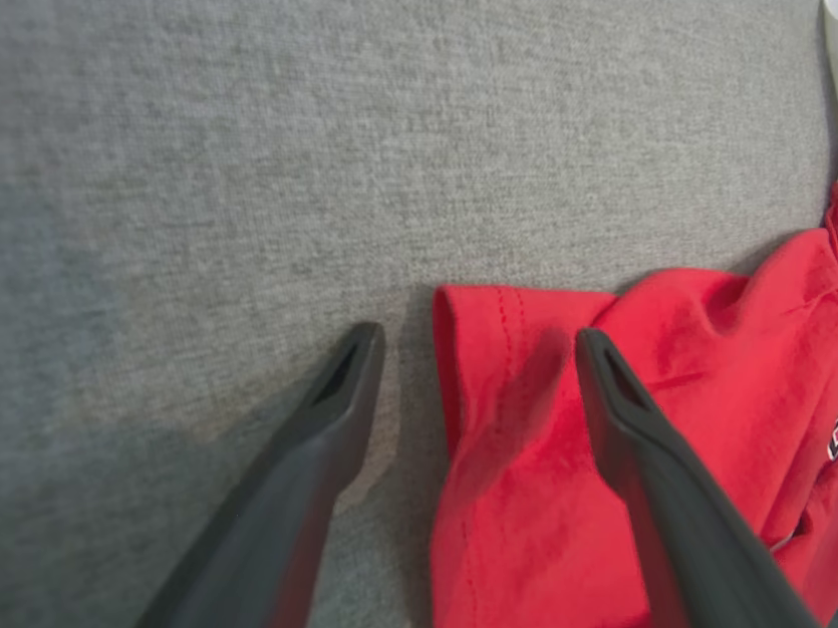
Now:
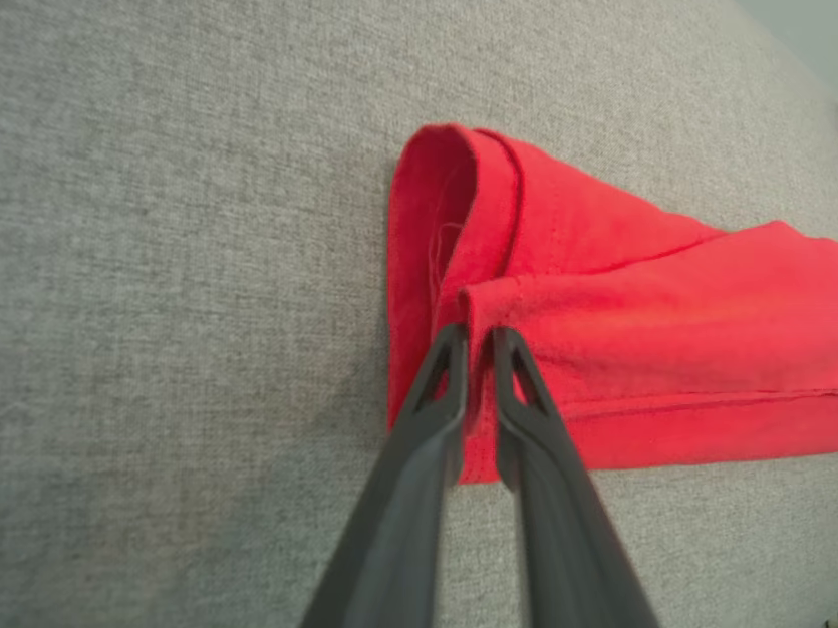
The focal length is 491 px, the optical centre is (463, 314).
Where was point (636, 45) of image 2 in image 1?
[705, 169]
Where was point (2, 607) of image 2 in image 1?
out of view
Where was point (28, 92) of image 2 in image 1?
out of view
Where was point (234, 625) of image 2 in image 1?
out of view
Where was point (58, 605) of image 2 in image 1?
out of view
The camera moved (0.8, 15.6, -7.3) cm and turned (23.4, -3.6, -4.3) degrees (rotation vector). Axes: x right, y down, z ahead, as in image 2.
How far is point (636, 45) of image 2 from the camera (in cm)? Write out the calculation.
Same point in image 1: (705, 169)
Lens distortion: small
Corrected for the turn = (705, 169) rotated by (-23.4, 3.6, 4.3) degrees = (740, 392)
Shift in y = 392 - 45 = 347 px
Pixels from centre = 392 - 314 = 78 px
Depth = (focal length · move down - pixels from centre · move ahead) / shift = (491 · 15.6 - 78 · (-7.3)) / 347 = (7659.6 - (-569.4)) / 347 = 8229 / 347 = 23.7 cm
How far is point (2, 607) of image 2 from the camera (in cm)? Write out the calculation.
Same point in image 1: out of view, so can't triangulate
Depth ≈ 8.1 cm
